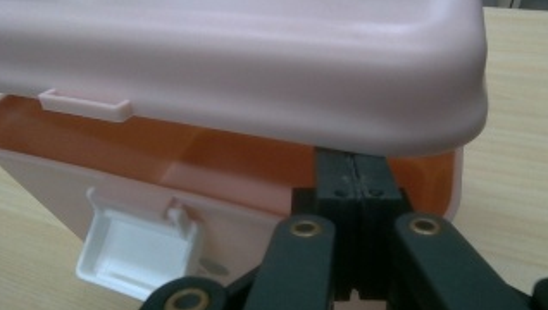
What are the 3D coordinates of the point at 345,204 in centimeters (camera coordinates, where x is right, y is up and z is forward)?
(1.5, -1.0, 7.9)

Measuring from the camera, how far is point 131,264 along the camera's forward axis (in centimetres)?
14.9

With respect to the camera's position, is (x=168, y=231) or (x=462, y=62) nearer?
(x=462, y=62)

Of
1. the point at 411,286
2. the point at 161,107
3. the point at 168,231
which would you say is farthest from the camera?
the point at 168,231

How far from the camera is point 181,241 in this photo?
0.457ft

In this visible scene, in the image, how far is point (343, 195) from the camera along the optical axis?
0.081 meters

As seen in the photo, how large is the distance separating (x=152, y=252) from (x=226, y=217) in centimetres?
3.9

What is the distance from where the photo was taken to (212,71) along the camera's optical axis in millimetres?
95

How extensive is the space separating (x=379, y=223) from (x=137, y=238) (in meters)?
0.104

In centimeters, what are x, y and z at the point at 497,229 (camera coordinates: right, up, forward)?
(14.9, -5.0, 23.8)

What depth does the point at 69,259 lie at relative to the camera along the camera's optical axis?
280 millimetres

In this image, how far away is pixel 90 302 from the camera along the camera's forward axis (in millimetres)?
255

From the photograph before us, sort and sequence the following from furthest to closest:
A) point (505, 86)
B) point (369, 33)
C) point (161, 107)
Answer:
point (505, 86) > point (161, 107) > point (369, 33)

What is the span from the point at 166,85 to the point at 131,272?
0.270 feet

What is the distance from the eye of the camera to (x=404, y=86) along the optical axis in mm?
79

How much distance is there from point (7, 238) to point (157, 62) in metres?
0.277

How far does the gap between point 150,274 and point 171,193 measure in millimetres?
35

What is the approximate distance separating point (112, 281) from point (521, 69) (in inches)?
14.92

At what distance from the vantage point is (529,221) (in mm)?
238

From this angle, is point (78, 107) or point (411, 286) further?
point (78, 107)

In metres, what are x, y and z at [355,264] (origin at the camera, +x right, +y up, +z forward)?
(0.018, -0.024, 0.081)

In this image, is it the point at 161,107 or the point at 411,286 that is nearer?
the point at 411,286

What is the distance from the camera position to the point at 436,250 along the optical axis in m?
0.062
